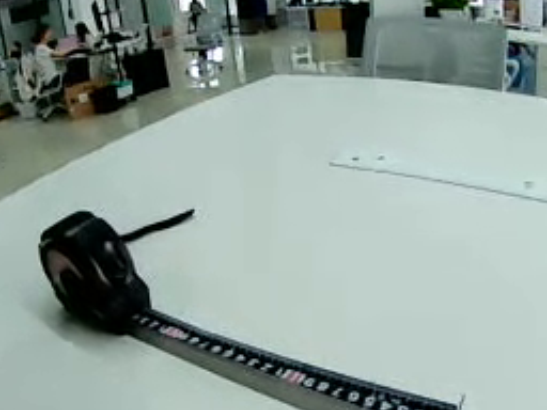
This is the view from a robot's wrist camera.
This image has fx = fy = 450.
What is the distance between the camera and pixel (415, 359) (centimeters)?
About 27.6 centimeters
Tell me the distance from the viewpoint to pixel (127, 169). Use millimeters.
About 660 millimeters
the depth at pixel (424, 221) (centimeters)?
About 44.2 centimeters
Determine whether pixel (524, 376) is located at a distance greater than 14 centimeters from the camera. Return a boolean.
True
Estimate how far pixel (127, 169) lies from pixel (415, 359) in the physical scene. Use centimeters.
About 52.1 centimeters
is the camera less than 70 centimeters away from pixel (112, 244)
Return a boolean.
True
